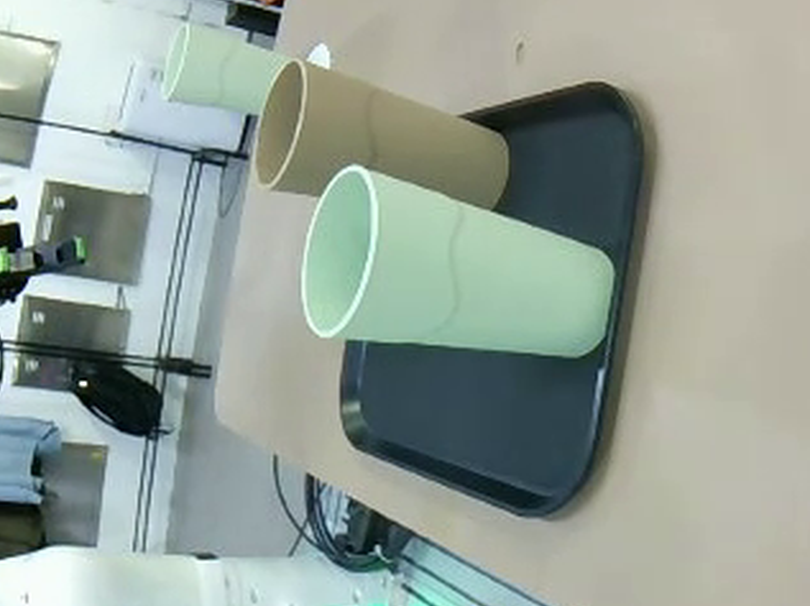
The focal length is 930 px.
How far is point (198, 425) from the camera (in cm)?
414.6
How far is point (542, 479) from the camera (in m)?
0.556
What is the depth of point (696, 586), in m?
0.445
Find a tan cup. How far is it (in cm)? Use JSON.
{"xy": [325, 118], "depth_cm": 53.2}
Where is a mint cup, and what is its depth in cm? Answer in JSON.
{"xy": [405, 264], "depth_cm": 42.8}
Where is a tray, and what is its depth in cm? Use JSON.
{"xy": [502, 425], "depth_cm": 60.0}
